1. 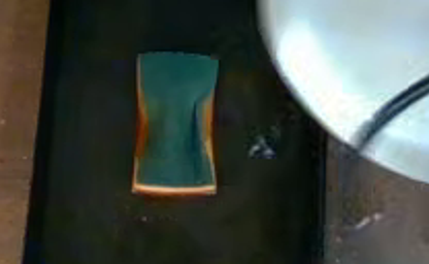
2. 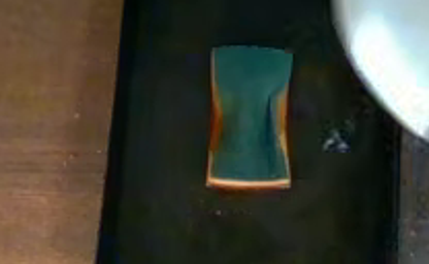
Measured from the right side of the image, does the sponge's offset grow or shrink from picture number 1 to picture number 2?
shrink

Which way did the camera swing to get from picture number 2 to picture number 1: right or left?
right

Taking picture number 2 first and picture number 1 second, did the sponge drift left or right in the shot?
left

